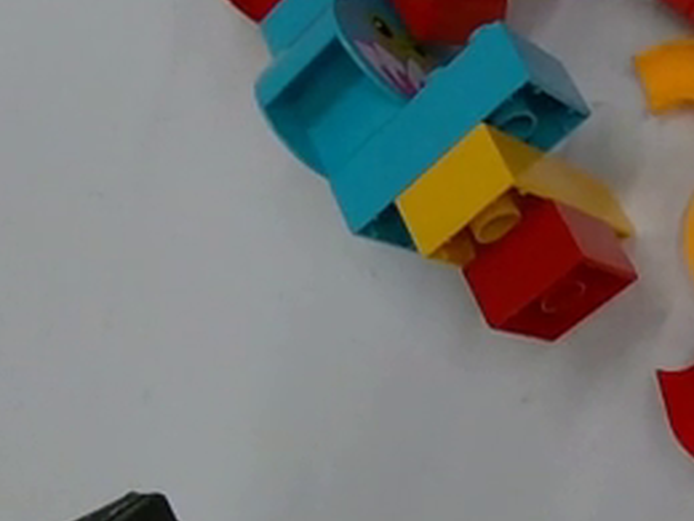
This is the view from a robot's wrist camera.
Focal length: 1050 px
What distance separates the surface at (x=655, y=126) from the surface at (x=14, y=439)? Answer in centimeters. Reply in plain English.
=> As the crow flies, the surface at (x=655, y=126) to the surface at (x=14, y=439) is 30.2 cm.
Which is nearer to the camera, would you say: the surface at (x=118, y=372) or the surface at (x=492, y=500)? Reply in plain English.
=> In the comparison between the surface at (x=118, y=372) and the surface at (x=492, y=500), the closer to the camera is the surface at (x=492, y=500).
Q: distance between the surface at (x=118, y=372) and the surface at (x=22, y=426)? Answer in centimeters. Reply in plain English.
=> distance from the surface at (x=118, y=372) to the surface at (x=22, y=426) is roughly 6.3 cm
